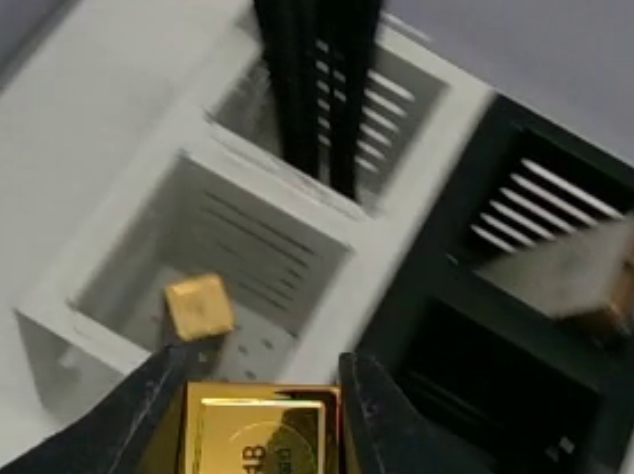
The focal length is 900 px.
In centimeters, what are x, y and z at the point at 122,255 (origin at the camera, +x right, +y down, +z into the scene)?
(-7.2, 0.7, 33.0)

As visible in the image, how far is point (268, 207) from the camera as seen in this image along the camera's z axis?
34.2cm

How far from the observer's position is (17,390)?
1.371 feet

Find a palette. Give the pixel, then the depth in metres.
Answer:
(587, 271), 0.349 metres

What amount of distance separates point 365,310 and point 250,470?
0.701 feet

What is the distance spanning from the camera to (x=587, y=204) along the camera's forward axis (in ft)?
1.29

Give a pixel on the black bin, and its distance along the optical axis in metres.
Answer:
[502, 303], 0.340 metres

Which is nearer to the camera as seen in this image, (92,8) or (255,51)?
(255,51)

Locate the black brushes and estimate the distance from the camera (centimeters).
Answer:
(319, 1), 36.6 centimeters

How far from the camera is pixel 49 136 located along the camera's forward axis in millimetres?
482

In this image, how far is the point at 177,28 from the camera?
1.739 ft

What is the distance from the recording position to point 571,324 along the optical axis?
0.34 m

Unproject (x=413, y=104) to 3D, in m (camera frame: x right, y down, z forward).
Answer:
(0.042, -0.058, 0.398)

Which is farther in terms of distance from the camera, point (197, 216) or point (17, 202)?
point (17, 202)

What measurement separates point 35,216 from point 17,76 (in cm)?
8.8

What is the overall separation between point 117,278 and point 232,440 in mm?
230

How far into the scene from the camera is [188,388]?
0.402 feet

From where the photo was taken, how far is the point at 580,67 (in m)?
0.53

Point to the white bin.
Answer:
(65, 342)

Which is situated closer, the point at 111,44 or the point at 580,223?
the point at 580,223

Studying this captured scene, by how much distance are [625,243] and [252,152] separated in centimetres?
14.7
